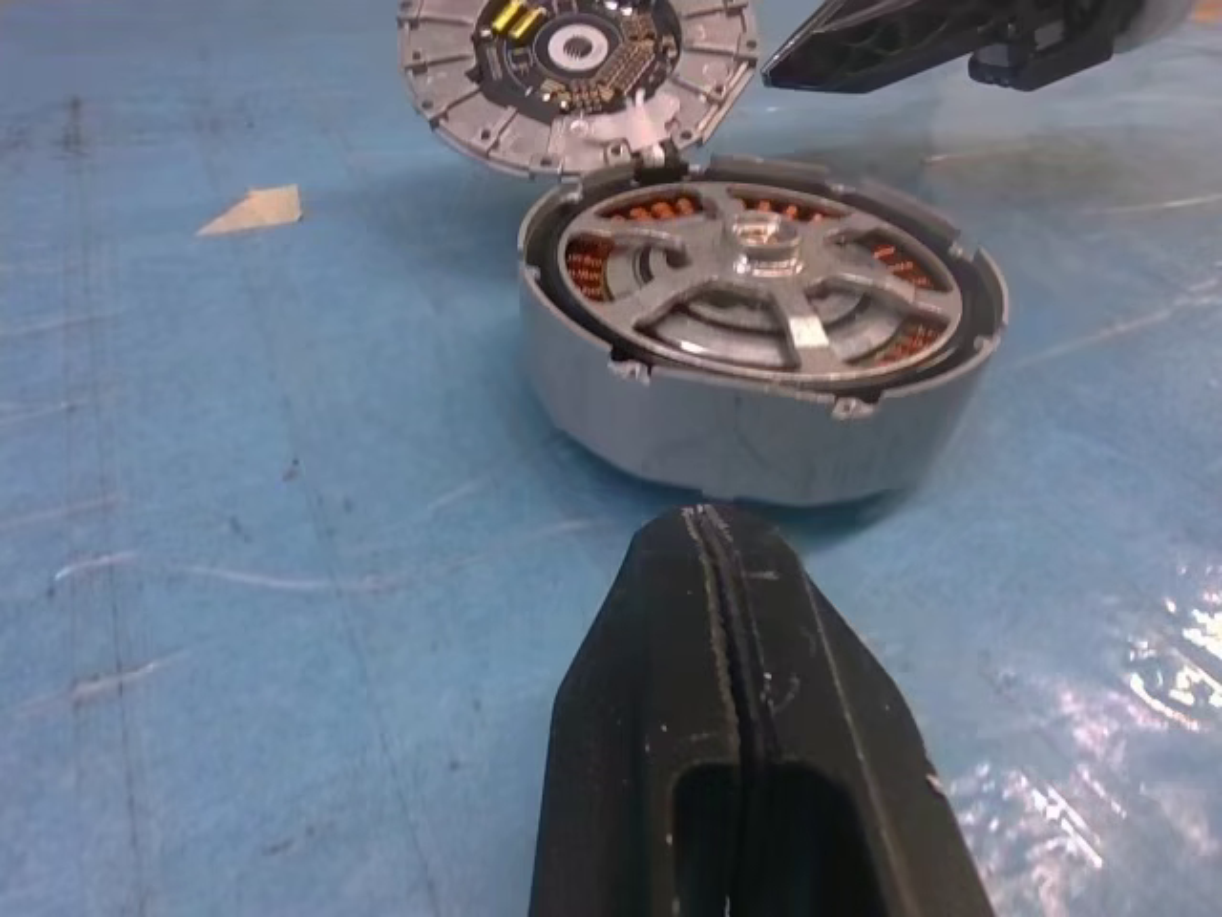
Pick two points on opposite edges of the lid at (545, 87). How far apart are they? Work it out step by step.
Actual span ≈ 8.5 cm
Opposite edges: (409, 87), (743, 87)
Apparent span = 743 − 409 = 334 px
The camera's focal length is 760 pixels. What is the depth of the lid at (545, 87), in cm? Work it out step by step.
Depth = focal length × actual span ÷ apparent span = 760 × 8.5 ÷ 334 = 19.3 cm
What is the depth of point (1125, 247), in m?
0.238
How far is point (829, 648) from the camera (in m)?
0.069
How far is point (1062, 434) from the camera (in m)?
0.169
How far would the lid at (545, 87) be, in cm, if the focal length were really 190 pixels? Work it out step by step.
Depth = focal length × actual span ÷ apparent span = 190 × 8.5 ÷ 334 = 4.8 cm
